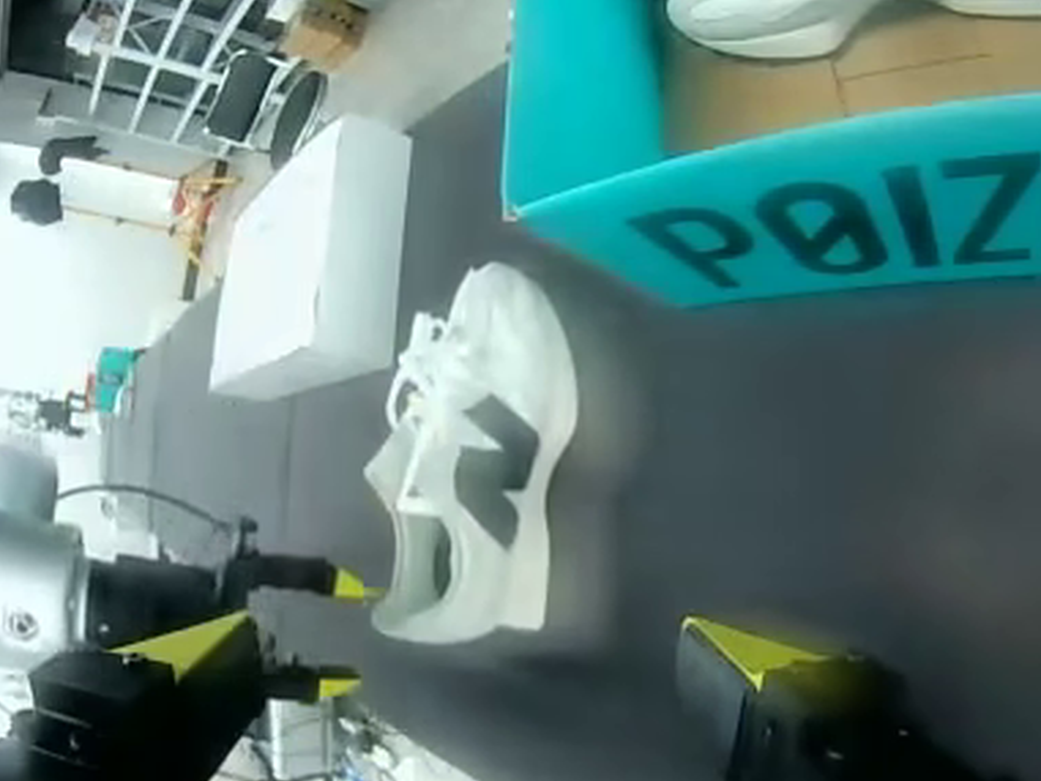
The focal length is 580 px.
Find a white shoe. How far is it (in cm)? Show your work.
Location: (484, 391)
Edges: (440, 641), (500, 266)
Span in the image = √((500 - 440)² + (641 - 266)²) = 380 px
Real span ≈ 27.7 cm
Distance = focal length · real span / span in the image = 580 · 27.7 / 380 = 42.3 cm
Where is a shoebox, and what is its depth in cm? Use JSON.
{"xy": [922, 140], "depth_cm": 13.0}
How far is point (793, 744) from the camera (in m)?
0.06
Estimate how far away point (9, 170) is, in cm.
331.2
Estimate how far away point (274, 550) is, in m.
0.82
